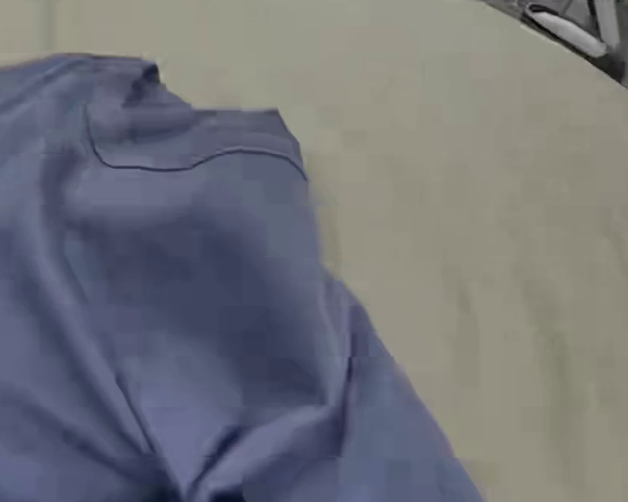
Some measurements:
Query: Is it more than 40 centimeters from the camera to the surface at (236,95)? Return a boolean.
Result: False
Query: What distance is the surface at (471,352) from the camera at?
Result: 18.9 centimeters.
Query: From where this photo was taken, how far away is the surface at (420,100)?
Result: 34.8 centimeters.
